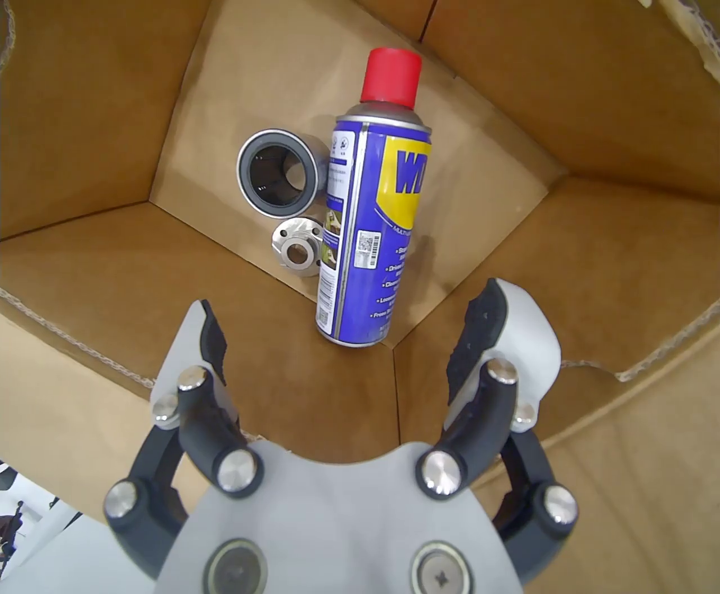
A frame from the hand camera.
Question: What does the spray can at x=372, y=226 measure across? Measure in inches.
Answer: 2.4 inches

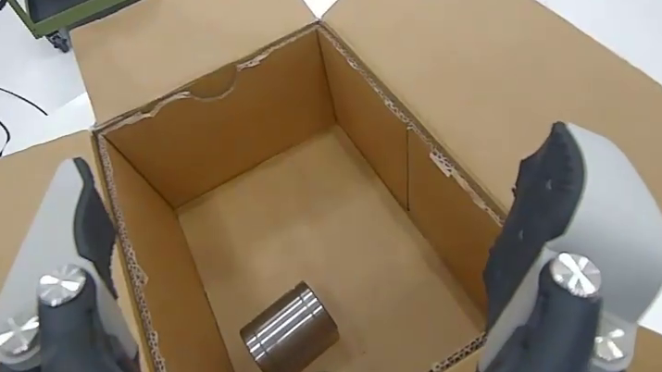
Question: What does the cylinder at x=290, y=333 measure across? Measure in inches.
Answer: 2.8 inches

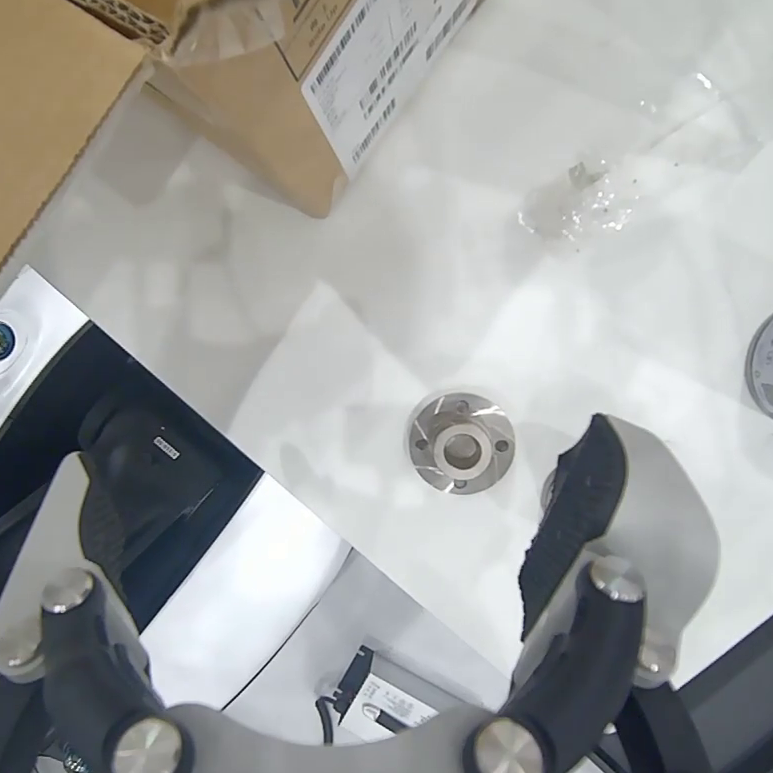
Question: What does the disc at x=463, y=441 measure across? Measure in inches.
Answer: 2.4 inches

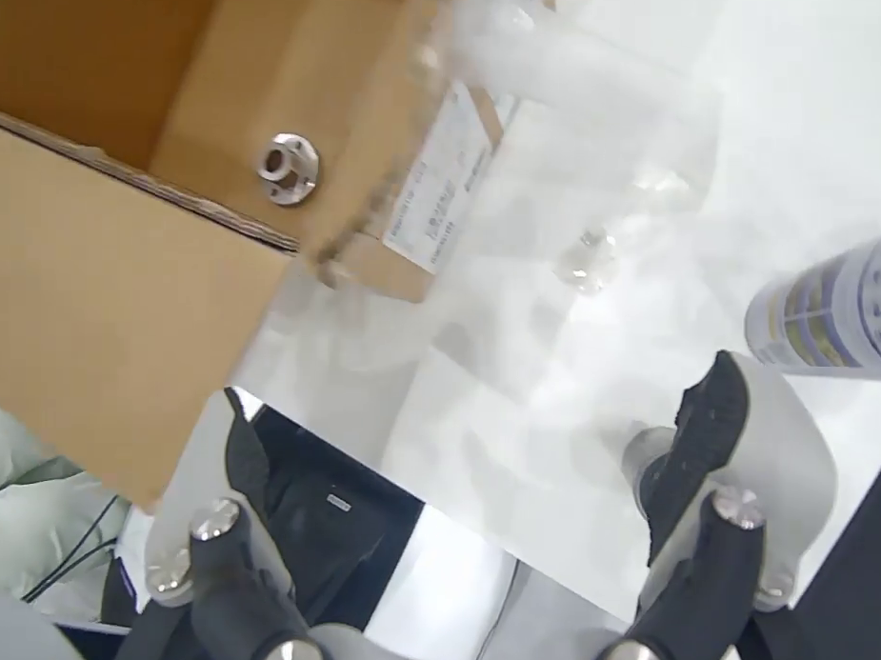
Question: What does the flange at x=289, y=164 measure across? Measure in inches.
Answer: 1.9 inches

